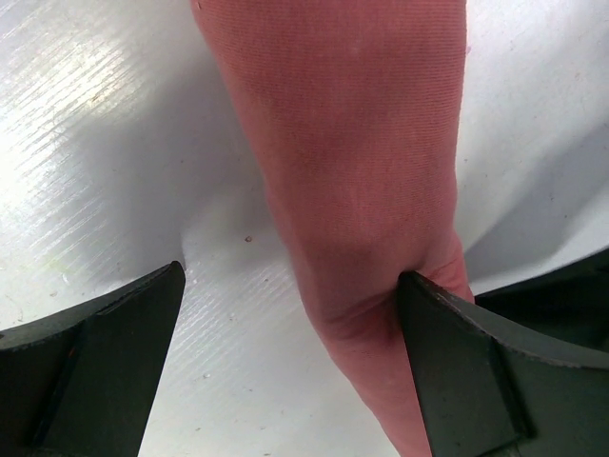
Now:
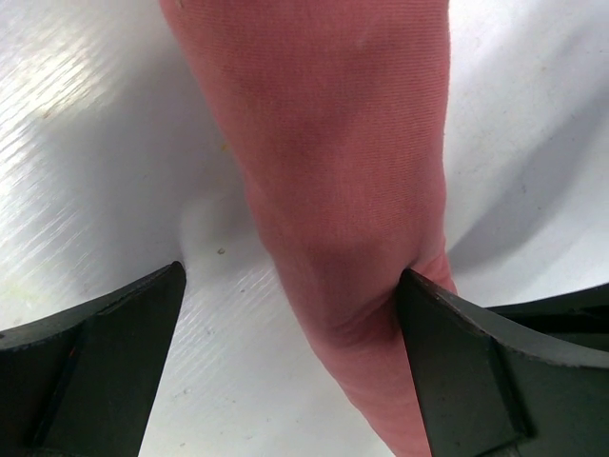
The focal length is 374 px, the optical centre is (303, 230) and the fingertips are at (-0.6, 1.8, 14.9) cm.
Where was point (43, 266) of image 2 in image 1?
[81, 242]
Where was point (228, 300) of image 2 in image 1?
[252, 288]
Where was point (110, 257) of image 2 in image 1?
[142, 240]
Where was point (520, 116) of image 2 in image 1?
[551, 122]
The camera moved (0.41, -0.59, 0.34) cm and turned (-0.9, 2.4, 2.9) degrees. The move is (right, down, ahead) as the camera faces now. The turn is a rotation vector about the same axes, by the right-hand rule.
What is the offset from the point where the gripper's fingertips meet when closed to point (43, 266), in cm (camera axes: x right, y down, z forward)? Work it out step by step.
Match in image 1: (81, 242)
Lens distortion: small
With the camera's turn undone = (81, 242) rotated by (0.9, -2.4, -2.9) degrees = (60, 248)
Disparity in y = 248 − 266 = -18 px
Pixels from centre = 248 − 230 = 18 px
Depth = (focal length × move down − pixels from centre × move ahead) ÷ disparity = (374 × (-0.59) − 18 × 0.34) ÷ (-18) = (-220.66 − 6.12) ÷ (-18) = -226.78 ÷ (-18) = 12.6 cm
Right of the camera = (x − centre x) × depth ÷ focal length = (43 − 303) × 12.6 ÷ 374 = -8.8 cm
Down from the camera = (y − centre y) × depth ÷ focal length = (266 − 230) × 12.6 ÷ 374 = 1.2 cm
Offset = (right, down, depth) − fingertips = (-8.8, 1.2, 12.6) − (-0.6, 1.8, 14.9) = (-8.2, -0.6, -2.3) cm
Between the fingers? no
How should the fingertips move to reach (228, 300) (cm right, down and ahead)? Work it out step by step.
Match in image 1: (252, 288)
Lens distortion: small
With the camera's turn undone = (252, 288) rotated by (0.9, -2.4, -2.9) degrees = (239, 285)
Disparity in y = 285 − 300 = -15 px
Pixels from centre = 285 − 230 = 55 px
Depth = (focal length × move down − pixels from centre × move ahead) ÷ disparity = (374 × (-0.59) − 55 × 0.34) ÷ (-15) = (-220.66 − 18.7) ÷ (-15) = -239.36 ÷ (-15) = 16.0 cm
Right of the camera = (x − centre x) × depth ÷ focal length = (228 − 303) × 16.0 ÷ 374 = -3.2 cm
Down from the camera = (y − centre y) × depth ÷ focal length = (300 − 230) × 16.0 ÷ 374 = 3.0 cm
Offset = (right, down, depth) − fingertips = (-3.2, 3.0, 16.0) − (-0.6, 1.8, 14.9) = (-2.6, 1.2, 1.1) cm
Between the fingers? maybe
